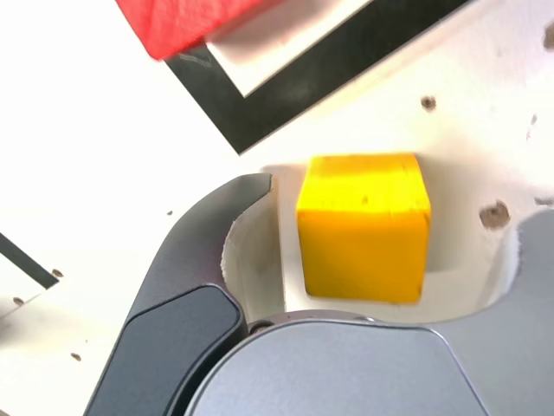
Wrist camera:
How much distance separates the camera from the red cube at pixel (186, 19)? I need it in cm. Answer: About 8.2 cm.
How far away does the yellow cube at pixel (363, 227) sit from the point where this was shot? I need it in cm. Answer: Maybe 10.2 cm.
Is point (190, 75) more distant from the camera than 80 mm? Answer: Yes.
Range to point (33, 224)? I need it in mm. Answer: The depth is 201 mm.
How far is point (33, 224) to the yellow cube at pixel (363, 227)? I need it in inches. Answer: Close to 7.8 in.
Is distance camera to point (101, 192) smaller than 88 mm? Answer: No.
